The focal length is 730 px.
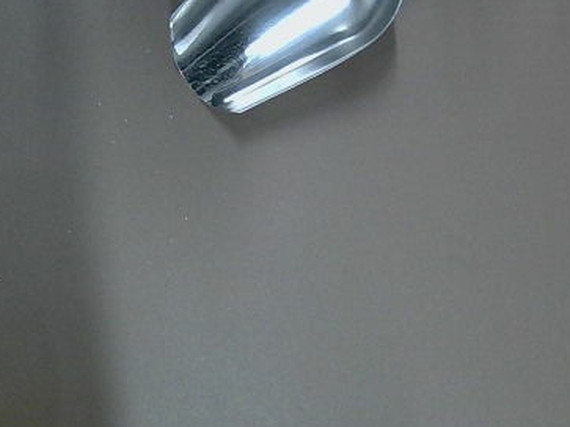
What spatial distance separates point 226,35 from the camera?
42.2 centimetres

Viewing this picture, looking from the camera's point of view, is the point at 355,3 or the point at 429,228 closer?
the point at 355,3

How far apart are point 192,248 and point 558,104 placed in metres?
0.246

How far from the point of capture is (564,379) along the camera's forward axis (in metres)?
0.461

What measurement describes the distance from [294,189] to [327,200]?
0.070ft

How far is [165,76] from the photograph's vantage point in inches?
17.21

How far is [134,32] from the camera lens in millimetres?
435

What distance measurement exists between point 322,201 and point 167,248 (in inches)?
3.90

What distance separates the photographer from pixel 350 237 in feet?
1.471

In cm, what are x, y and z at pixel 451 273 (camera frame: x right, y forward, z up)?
(10.4, 45.4, -3.8)

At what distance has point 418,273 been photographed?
1.484 ft

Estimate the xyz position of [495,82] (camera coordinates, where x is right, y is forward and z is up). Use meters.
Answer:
(0.131, 0.452, 0.082)

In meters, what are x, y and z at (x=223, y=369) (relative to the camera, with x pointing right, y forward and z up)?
(-0.037, 0.445, -0.095)

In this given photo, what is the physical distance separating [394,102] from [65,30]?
0.205 metres

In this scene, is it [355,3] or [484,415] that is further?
[484,415]

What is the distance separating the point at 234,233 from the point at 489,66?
0.621 feet

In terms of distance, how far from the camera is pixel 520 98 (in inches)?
17.87

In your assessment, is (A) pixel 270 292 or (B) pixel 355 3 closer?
(B) pixel 355 3

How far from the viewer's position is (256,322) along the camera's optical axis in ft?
1.462

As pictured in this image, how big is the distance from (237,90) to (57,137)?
112 millimetres

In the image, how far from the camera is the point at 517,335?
1.503 feet
